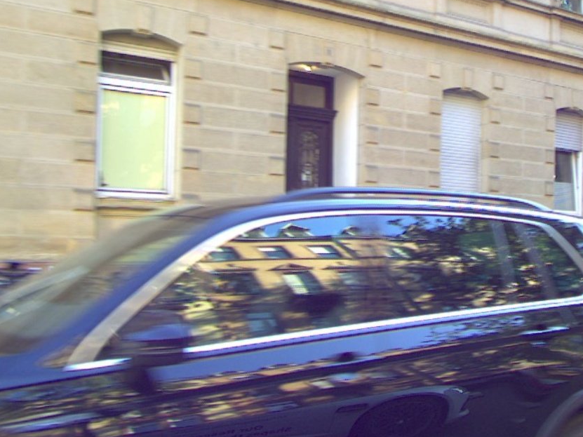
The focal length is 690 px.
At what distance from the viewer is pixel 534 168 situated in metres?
12.8

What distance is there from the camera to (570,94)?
13.2 meters

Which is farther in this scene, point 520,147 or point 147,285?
point 520,147

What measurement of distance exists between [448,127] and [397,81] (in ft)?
4.73

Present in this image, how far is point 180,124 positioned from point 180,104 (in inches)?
10.2

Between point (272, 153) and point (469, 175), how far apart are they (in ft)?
13.5

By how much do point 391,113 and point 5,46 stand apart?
5728mm

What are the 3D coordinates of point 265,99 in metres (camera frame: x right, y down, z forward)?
(-0.37, -1.66, 10.01)

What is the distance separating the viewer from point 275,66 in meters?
10.1

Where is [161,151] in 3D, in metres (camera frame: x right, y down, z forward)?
(-1.77, -0.88, 9.50)

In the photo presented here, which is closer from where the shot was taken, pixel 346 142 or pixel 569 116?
pixel 346 142

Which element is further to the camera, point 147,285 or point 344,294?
point 344,294

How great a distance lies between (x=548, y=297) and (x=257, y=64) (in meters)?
7.56

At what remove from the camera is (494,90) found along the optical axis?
12248 millimetres

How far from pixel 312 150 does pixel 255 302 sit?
817 cm

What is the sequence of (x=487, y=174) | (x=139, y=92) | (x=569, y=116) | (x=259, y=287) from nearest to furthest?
(x=259, y=287) < (x=139, y=92) < (x=487, y=174) < (x=569, y=116)

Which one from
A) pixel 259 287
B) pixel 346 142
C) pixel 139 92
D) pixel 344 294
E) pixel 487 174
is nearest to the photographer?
pixel 344 294

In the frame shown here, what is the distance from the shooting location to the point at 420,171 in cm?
1139

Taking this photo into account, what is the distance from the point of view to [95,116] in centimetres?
909

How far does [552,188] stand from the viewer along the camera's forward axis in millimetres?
13625

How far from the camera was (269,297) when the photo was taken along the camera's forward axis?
3626 mm

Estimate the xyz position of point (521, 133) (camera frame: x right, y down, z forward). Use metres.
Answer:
(4.25, -1.51, 12.61)

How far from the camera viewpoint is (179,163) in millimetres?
9301
